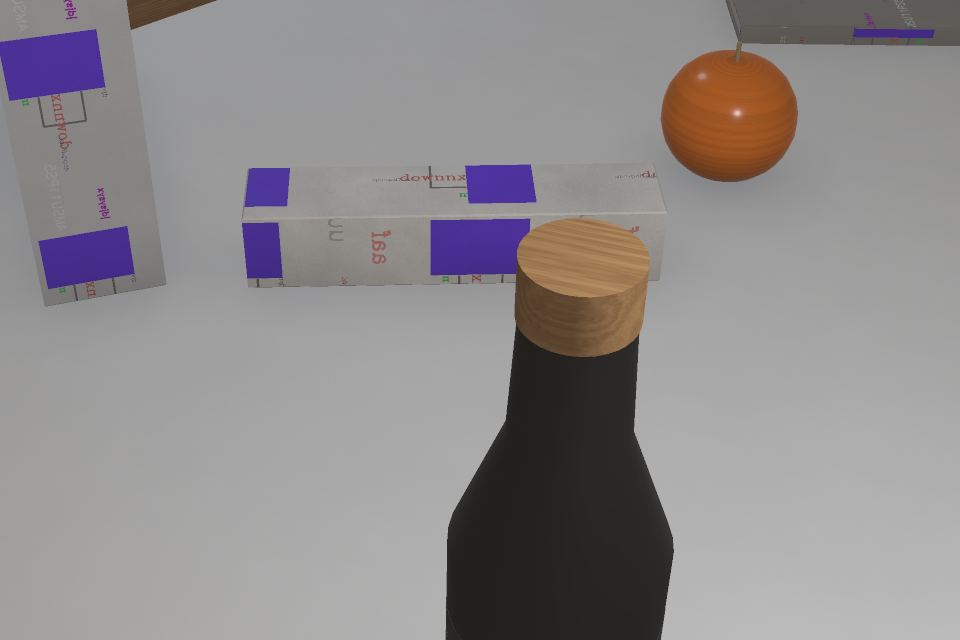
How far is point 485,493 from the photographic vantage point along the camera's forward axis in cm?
36.9

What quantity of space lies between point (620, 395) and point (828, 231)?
429mm

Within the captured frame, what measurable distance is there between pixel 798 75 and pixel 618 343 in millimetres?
577

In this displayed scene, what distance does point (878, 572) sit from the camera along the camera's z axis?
1.856 ft

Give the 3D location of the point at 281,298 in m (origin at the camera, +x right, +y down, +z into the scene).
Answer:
(-0.093, -0.010, 0.690)

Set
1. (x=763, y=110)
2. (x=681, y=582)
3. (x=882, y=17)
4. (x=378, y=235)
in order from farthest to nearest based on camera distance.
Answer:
(x=882, y=17)
(x=763, y=110)
(x=378, y=235)
(x=681, y=582)

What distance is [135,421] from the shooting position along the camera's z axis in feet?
2.043

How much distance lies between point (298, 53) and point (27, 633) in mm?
439

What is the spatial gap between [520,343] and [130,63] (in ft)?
1.118

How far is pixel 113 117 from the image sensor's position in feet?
2.078

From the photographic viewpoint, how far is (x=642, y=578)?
370 millimetres

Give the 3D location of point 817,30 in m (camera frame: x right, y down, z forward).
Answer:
(0.204, -0.175, 0.890)

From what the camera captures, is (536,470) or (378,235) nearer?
(536,470)

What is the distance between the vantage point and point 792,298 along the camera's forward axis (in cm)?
69.9

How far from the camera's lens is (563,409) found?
34.1 centimetres

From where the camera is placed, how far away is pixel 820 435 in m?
0.625

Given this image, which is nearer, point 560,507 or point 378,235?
point 560,507

